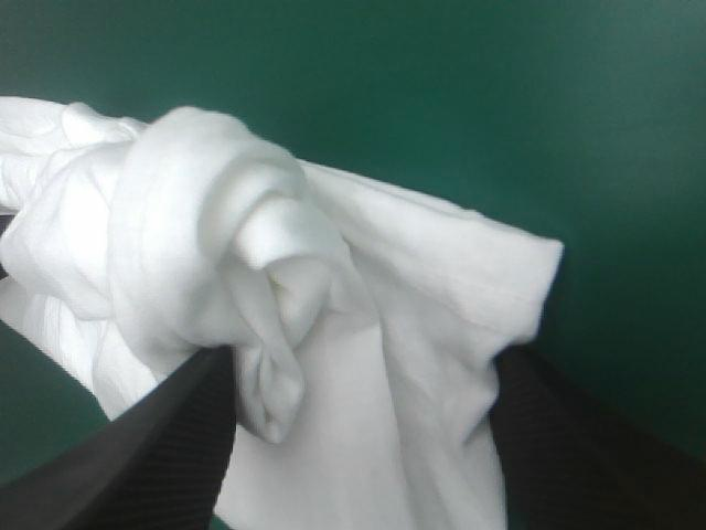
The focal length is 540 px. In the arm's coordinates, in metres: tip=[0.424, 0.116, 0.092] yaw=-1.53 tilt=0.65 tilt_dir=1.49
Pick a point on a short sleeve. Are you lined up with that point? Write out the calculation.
Short sleeve: pixel (485, 266)
Going straight down, the gripper lands at: (364, 378)
Gap right in the picture ≈ 0.022 m
Gap up in the picture ≈ 0.029 m
Picture right, in the arm's axes = (cos(yaw), sin(yaw)) = (cos(-1.53), sin(-1.53)) = (0.041, -0.999)
Picture up, in the arm's axes = (-sin(yaw), cos(yaw)) = (0.999, 0.041)
Move = gap right * picture right + gap up * picture up = 0.022 * (0.041, -0.999) + 0.029 * (0.999, 0.041) = (0.030, -0.021) m
New position = tip + move = (0.424, 0.116) + (0.030, -0.021) = (0.454, 0.095) m
Length of the move = sqrt(0.030^2 + (-0.021)^2) = 0.037 m
Lined up (within 0.02 m)? 0.037 >= 0.02, so no
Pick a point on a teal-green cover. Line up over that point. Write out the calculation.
Teal-green cover: pixel (496, 110)
Going straight down, the gripper lands at: (364, 378)
Gap right in the picture ≈ 0.020 m
Gap up in the picture ≈ 0.059 m
Picture right, in the arm's axes = (cos(yaw), sin(yaw)) = (cos(-1.53), sin(-1.53)) = (0.041, -0.999)
Picture up, in the arm's axes = (-sin(yaw), cos(yaw)) = (0.999, 0.041)
Move = gap right * picture right + gap up * picture up = 0.020 * (0.041, -0.999) + 0.059 * (0.999, 0.041) = (0.060, -0.018) m
New position = tip + move = (0.424, 0.116) + (0.060, -0.018) = (0.484, 0.098) m
Length of the move = sqrt(0.060^2 + (-0.018)^2) = 0.063 m
Already lined up (within 0.02 m)? 0.063 >= 0.02, so no
